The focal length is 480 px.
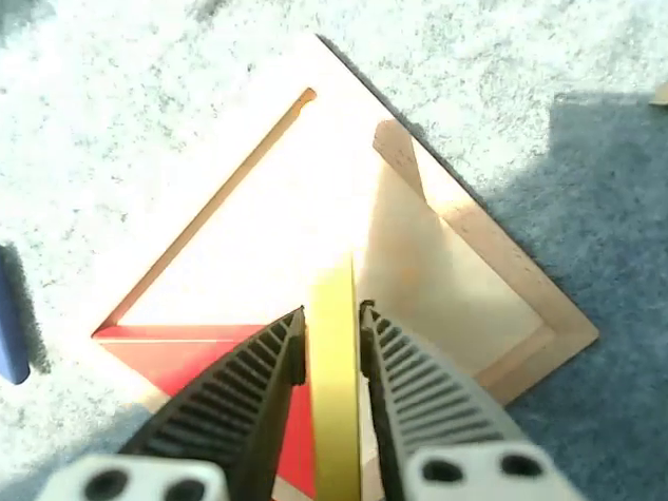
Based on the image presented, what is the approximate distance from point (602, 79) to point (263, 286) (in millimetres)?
110

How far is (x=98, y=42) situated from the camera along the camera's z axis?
0.420 feet

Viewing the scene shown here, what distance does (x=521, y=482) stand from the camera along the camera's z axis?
6.9 centimetres

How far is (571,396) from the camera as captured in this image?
159 millimetres

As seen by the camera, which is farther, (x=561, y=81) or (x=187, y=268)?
(x=187, y=268)

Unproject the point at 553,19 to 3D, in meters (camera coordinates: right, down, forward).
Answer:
(0.056, -0.059, 0.121)

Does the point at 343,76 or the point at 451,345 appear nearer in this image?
the point at 343,76

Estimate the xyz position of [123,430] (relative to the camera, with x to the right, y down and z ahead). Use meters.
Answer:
(-0.075, 0.065, 0.172)

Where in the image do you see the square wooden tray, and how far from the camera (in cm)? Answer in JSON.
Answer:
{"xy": [472, 252], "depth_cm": 13.8}

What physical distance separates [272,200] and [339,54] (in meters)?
0.04

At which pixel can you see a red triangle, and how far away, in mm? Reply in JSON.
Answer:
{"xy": [198, 351], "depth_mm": 148}

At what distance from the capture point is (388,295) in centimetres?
14.8

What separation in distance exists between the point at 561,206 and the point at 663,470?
0.11 m

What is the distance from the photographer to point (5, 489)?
0.18 metres

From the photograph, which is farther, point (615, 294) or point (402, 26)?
point (615, 294)

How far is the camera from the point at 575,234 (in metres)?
0.14

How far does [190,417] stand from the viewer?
89 mm

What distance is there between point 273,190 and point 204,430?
7.2cm

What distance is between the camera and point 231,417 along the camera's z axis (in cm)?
9.0
